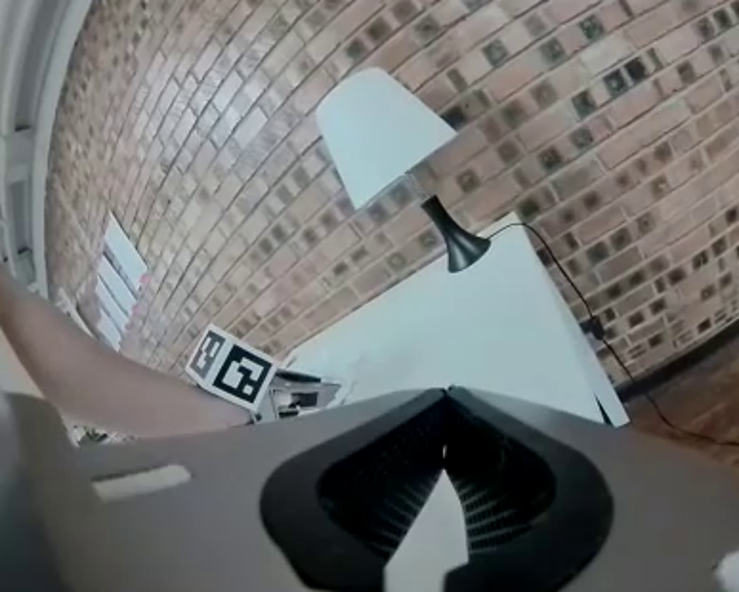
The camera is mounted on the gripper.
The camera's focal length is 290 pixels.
Is the spot at column 610, row 432 in excess of 4 centimetres from the lens? (yes/no)
yes
What's the camera's distance to the spot at column 520, row 424? A rough figure will do. Write numbers in words.
eight centimetres
How far is the spot at column 419, row 94 from where the picture was taken? A rough figure will do. Write numbers in words.
forty-eight centimetres
Which is the more faraway one, the spot at column 300, row 300 or the spot at column 510, row 172?
the spot at column 300, row 300
Estimate the distance from the camera to the spot at column 293, row 138. A rough figure will do. Write numbers in words.
sixty-two centimetres
Could you estimate how far the spot at column 216, row 310 is from the camera? A rough figure will do. Write numbers in words.
one hundred five centimetres
What distance is there between the spot at column 300, row 300 and the spot at column 510, row 172? A rough figure will do. Write numbers in words.
sixty-six centimetres
